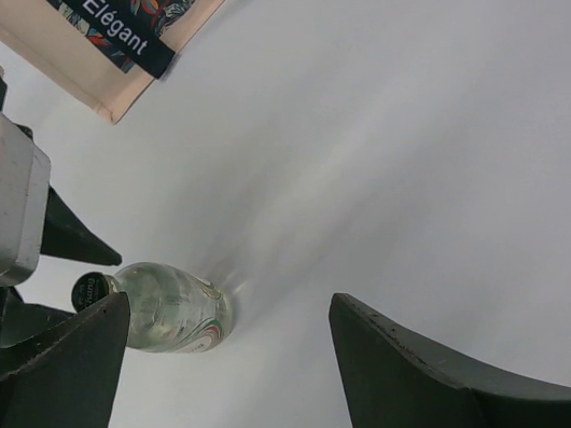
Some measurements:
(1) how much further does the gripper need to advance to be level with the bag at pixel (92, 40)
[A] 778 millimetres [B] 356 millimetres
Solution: B
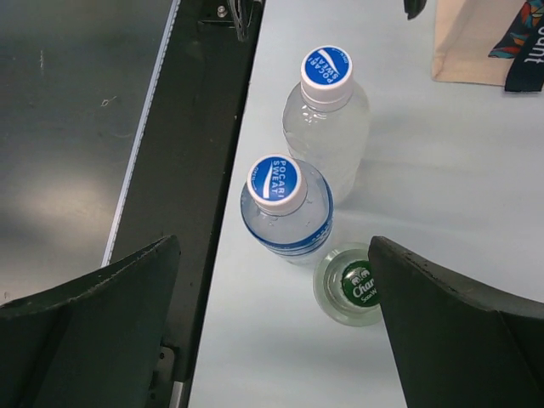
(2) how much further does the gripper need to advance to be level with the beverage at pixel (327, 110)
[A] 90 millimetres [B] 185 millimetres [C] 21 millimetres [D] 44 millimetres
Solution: A
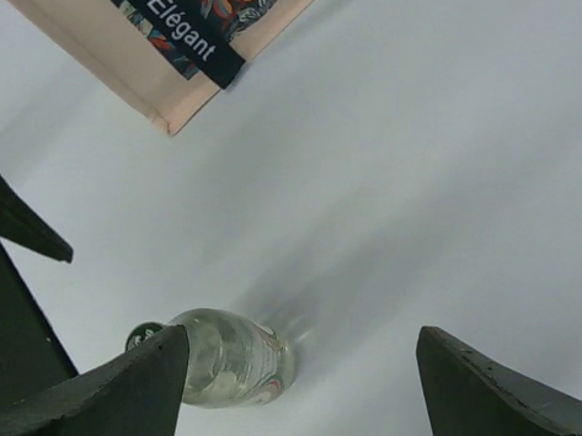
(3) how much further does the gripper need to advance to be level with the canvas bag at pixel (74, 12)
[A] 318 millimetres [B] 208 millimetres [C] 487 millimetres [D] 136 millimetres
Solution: A
